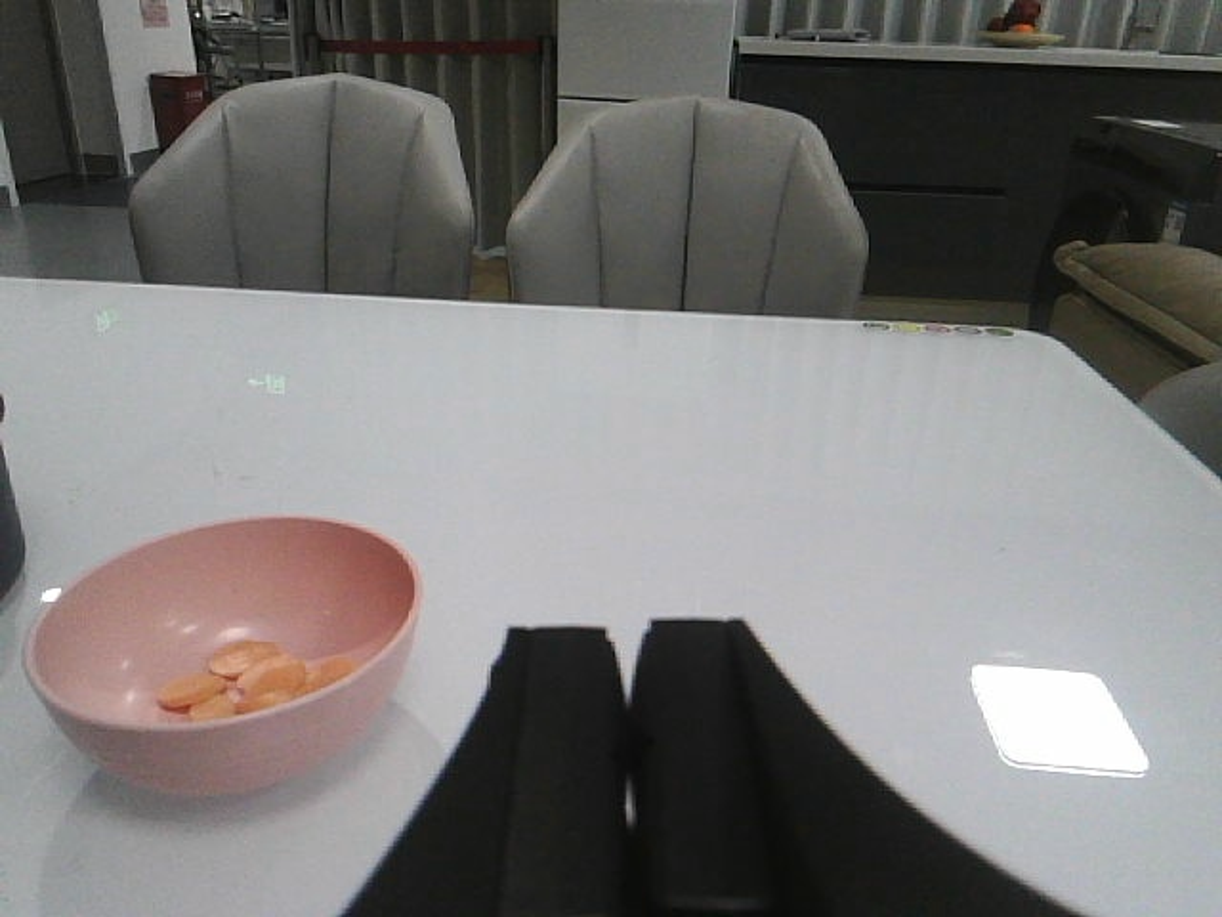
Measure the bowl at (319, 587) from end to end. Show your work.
Real size: about 12.8 cm
Edge pixels: (44, 704), (416, 611)
Apparent size = sqrt((416 - 44)^2 + (704 - 611)^2) = 383 px
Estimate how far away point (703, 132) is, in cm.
131.0
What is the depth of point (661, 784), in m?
0.090
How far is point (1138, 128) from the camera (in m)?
1.824
